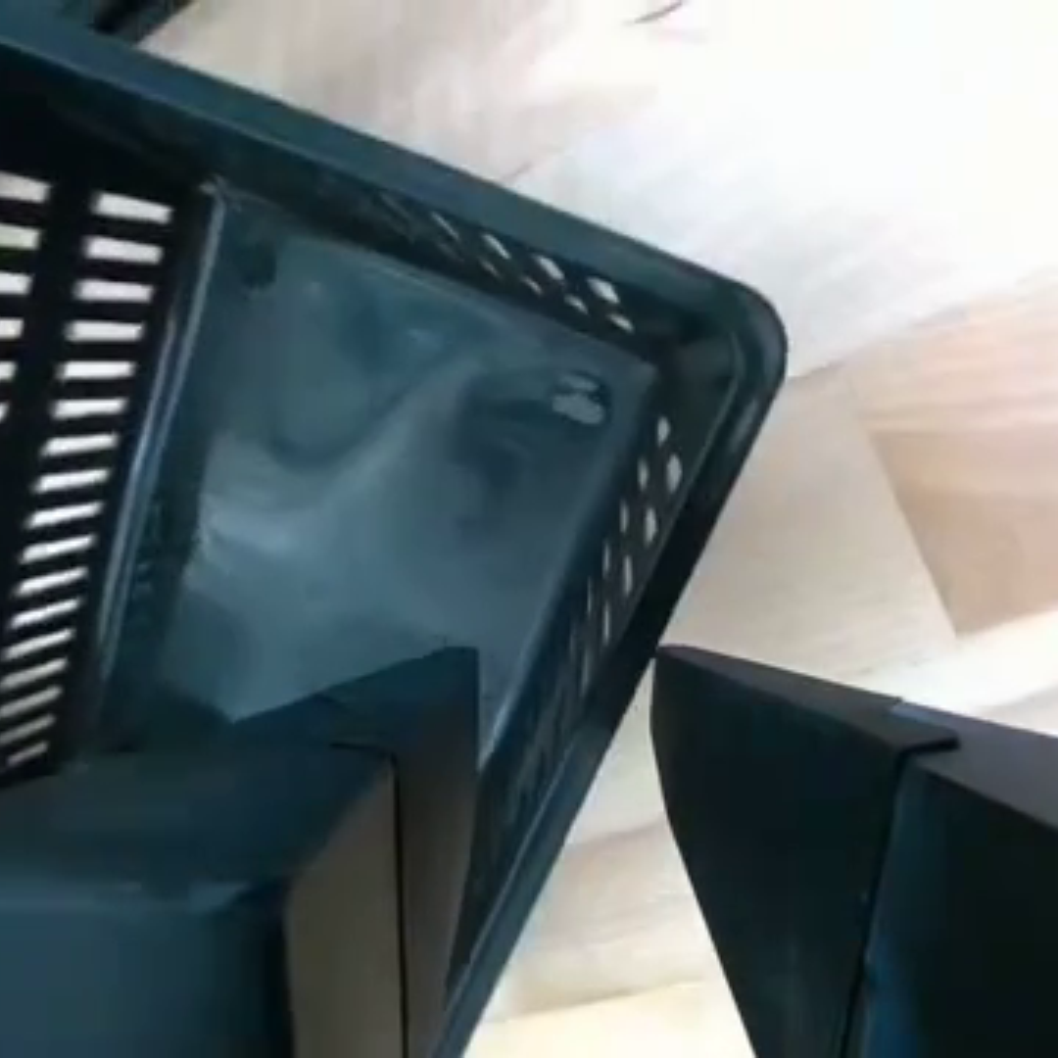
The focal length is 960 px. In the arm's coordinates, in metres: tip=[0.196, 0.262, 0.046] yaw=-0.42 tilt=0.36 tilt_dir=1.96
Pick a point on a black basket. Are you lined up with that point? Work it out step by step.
Black basket: at (304, 421)
Where the gripper would land: (578, 686)
Gap right in the picture: about -0.058 m
Gap up in the picture: about 0.034 m
Picture right, in the arm's axes = (cos(yaw), sin(yaw)) = (cos(-0.42), sin(-0.42)) = (0.913, -0.408)
Picture up, in the arm's axes = (-sin(yaw), cos(yaw)) = (0.408, 0.913)
Move = gap right * picture right + gap up * picture up = -0.058 * (0.913, -0.408) + 0.034 * (0.408, 0.913) = (-0.039, 0.055) m
Goal = tip + move = (0.196, 0.262) + (-0.039, 0.055) = (0.157, 0.317) m
Distance to move = sqrt((-0.039)^2 + 0.055^2) = 0.067 m
Lined up (within 0.02 m)? 0.067 >= 0.02, so no
